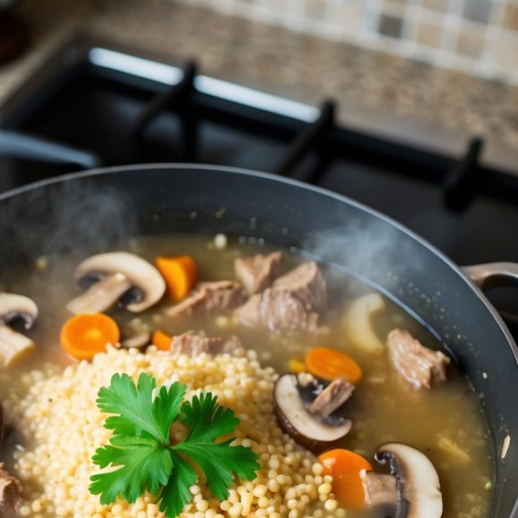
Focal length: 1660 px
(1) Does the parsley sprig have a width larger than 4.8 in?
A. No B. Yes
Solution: A
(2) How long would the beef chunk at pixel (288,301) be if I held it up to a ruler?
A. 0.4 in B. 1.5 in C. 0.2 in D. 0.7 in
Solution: B
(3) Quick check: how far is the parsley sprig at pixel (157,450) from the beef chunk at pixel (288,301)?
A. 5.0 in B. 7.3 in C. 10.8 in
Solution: A
